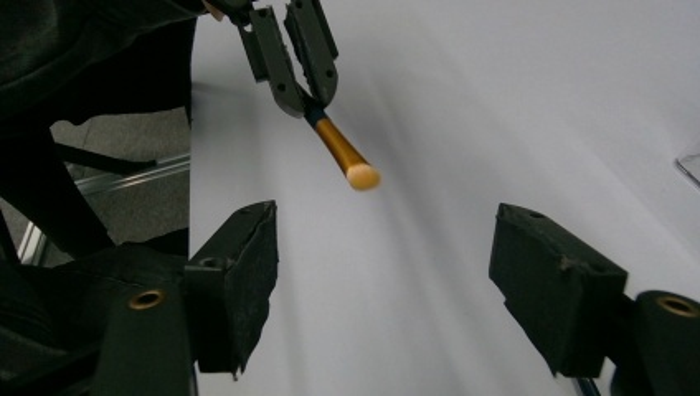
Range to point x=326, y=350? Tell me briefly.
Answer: 19.1 centimeters or so.
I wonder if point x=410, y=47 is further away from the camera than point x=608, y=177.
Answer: yes
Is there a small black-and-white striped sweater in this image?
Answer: no
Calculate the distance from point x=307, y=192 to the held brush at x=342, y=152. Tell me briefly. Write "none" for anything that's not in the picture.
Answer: roughly 14.8 centimeters
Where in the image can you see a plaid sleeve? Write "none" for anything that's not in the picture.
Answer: none
